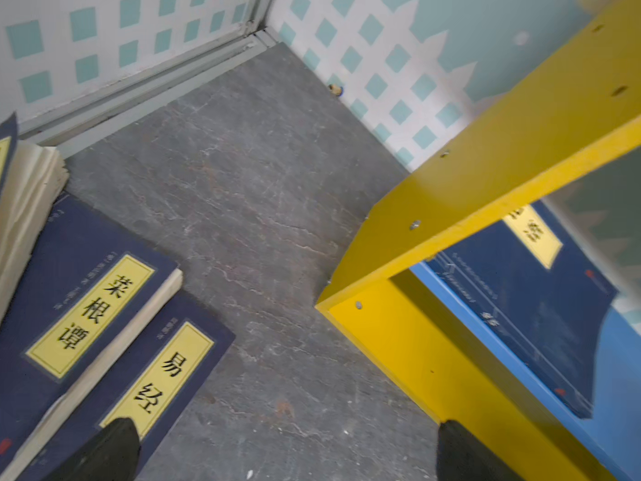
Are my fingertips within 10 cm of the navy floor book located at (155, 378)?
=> No.
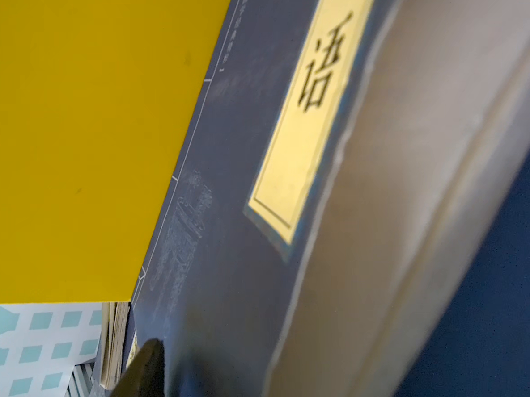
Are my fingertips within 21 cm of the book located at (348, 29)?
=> Yes.
